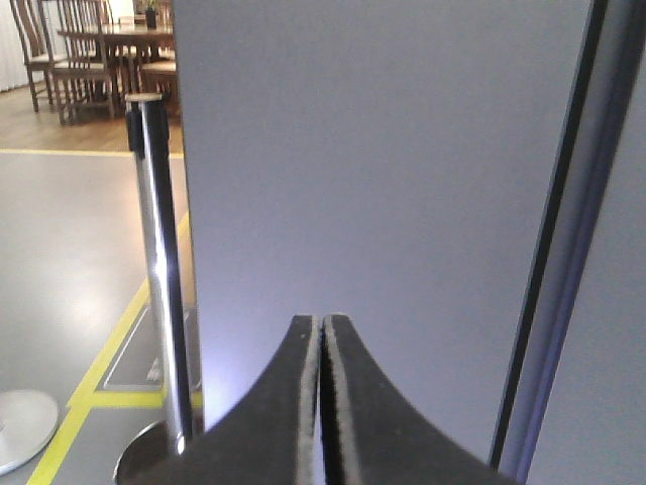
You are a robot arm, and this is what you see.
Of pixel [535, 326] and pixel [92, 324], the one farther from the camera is pixel [92, 324].
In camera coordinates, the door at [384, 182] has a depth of 0.525 metres.
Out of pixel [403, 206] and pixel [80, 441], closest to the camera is pixel [403, 206].
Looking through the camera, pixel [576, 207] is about 0.530 metres away.
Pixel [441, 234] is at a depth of 0.551 metres.
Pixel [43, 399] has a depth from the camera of 1.411 metres.
